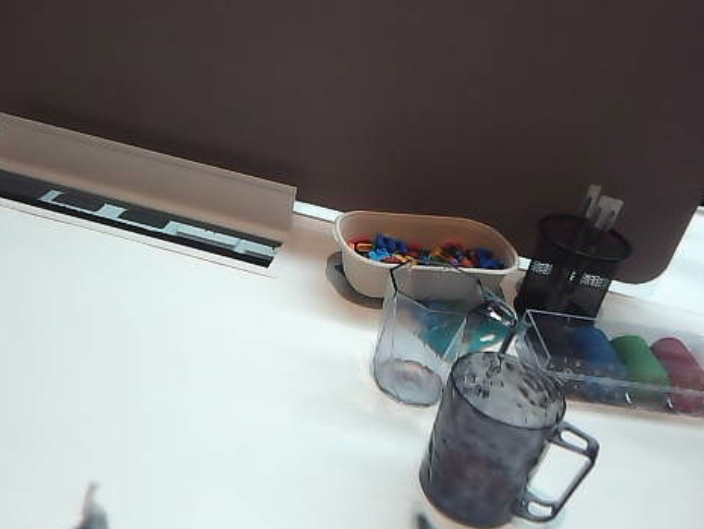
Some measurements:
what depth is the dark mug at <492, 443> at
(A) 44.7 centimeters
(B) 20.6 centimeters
A
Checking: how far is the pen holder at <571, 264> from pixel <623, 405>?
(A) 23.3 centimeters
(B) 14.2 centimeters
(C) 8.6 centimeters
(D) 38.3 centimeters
B
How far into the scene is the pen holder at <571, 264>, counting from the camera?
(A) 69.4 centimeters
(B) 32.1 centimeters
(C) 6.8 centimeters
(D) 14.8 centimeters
A
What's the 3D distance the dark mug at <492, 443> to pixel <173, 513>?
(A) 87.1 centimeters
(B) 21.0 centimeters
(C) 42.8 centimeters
B
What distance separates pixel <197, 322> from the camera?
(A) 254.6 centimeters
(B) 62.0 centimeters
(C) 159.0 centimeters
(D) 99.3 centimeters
B
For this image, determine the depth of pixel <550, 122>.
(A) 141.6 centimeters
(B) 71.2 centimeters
B
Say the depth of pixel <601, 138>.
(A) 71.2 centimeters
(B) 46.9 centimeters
A
